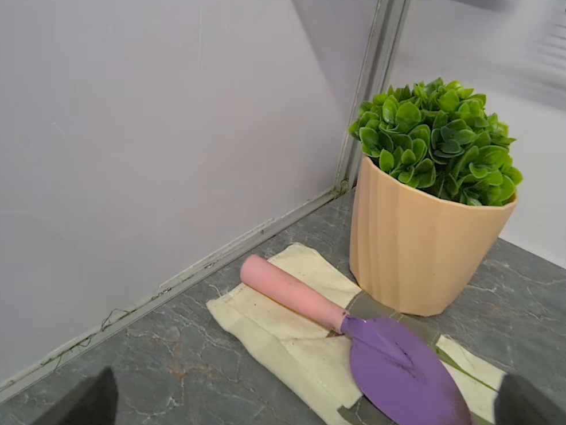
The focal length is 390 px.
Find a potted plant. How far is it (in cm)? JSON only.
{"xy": [436, 197], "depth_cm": 29.0}
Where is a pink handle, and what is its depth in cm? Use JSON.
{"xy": [261, 274], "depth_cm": 33.2}
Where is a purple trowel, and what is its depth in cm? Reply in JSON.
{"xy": [402, 377], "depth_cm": 26.6}
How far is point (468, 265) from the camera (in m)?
0.327
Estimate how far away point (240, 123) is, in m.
0.403
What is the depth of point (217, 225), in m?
0.432
